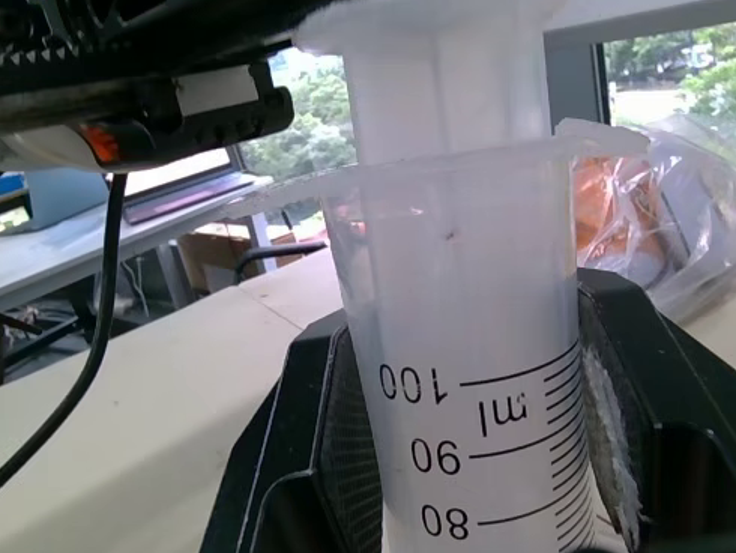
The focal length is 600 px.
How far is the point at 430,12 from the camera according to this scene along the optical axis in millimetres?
69

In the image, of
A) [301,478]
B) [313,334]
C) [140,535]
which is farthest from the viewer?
[140,535]

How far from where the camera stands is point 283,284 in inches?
22.68

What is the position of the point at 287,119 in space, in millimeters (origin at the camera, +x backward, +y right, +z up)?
(-133, -18, 35)

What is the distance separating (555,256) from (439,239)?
1.6 cm

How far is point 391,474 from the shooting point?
84mm

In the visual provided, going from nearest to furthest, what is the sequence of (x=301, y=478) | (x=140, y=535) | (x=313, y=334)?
(x=301, y=478) → (x=313, y=334) → (x=140, y=535)

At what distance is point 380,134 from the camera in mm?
76

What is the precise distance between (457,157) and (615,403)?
35mm

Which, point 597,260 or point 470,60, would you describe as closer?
point 470,60

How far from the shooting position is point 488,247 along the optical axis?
72 millimetres

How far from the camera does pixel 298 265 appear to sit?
2.022 ft

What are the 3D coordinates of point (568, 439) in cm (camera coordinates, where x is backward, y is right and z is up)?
(-8.2, 2.8, -2.3)

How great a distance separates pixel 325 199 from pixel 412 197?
0.041ft

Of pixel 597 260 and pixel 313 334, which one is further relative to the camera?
pixel 597 260

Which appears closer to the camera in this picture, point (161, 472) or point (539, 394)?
point (539, 394)

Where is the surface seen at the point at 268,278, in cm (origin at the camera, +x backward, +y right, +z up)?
(-59.6, -9.8, -0.2)

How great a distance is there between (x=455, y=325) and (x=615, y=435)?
0.023 meters

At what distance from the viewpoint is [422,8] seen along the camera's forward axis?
0.069 meters

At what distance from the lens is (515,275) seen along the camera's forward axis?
73mm

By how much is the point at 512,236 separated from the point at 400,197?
0.015m

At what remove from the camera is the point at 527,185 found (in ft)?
0.236

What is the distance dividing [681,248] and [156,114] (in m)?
0.365
